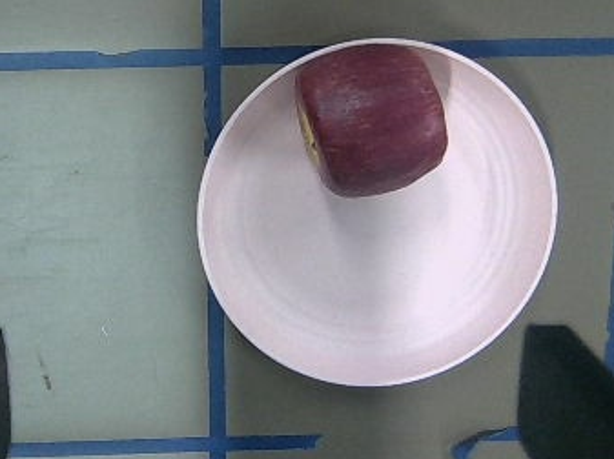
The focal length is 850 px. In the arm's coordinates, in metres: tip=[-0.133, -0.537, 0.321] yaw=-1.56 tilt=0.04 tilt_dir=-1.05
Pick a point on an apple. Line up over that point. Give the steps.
Apple: pixel (370, 106)
Going straight down, the gripper lands at: (213, 102)
Offset right in the image ≈ 0.072 m
Offset up in the image ≈ 0.008 m
Image right, in the arm's axes = (cos(yaw), sin(yaw)) = (cos(-1.56), sin(-1.56)) = (0.011, -1.000)
Image up, in the arm's axes = (-sin(yaw), cos(yaw)) = (1.000, 0.011)
Move = offset right * image right + offset up * image up = 0.072 * (0.011, -1.000) + 0.008 * (1.000, 0.011) = (0.009, -0.072) m
Target = tip + move = (-0.133, -0.537) + (0.009, -0.072) = (-0.124, -0.609) m
Length of the move = sqrt(0.009^2 + (-0.072)^2) = 0.073 m
Lined up already (within 0.02 m)? 0.073 >= 0.02, so no
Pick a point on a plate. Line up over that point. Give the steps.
Plate: pixel (378, 290)
Going straight down, the gripper lands at: (213, 102)
Offset right in the image ≈ 0.094 m
Offset up in the image ≈ -0.113 m
Image right, in the arm's axes = (cos(yaw), sin(yaw)) = (cos(-1.56), sin(-1.56)) = (0.011, -1.000)
Image up, in the arm's axes = (-sin(yaw), cos(yaw)) = (1.000, 0.011)
Move = offset right * image right + offset up * image up = 0.094 * (0.011, -1.000) + (-0.113) * (1.000, 0.011) = (-0.112, -0.095) m
Target = tip + move = (-0.133, -0.537) + (-0.112, -0.095) = (-0.245, -0.632) m
Length of the move = sqrt((-0.112)^2 + (-0.095)^2) = 0.147 m
Lined up already (within 0.02 m)? 0.147 >= 0.02, so no
